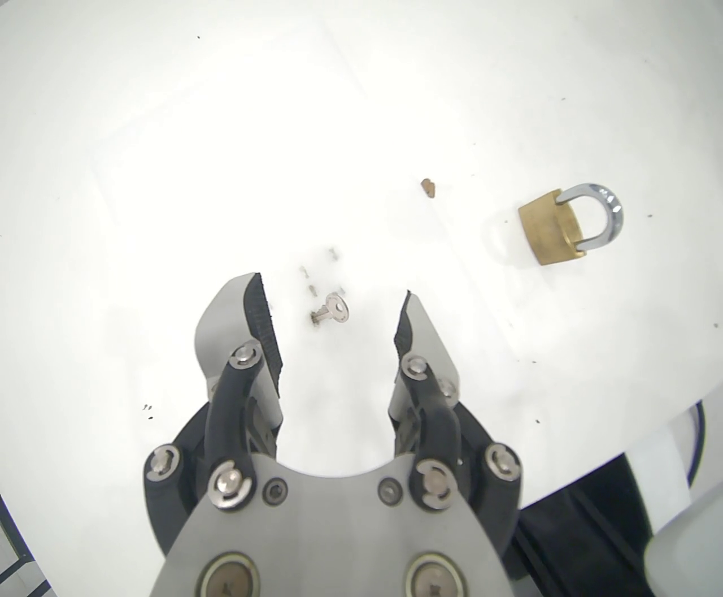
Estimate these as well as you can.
the brass padlock at column 553, row 233 width, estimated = 0.041 m
viewer distance to the brass padlock at column 553, row 233 = 0.166 m
the brass padlock at column 553, row 233 length estimate = 0.058 m
the small silver key at column 335, row 310 camera range = 0.180 m
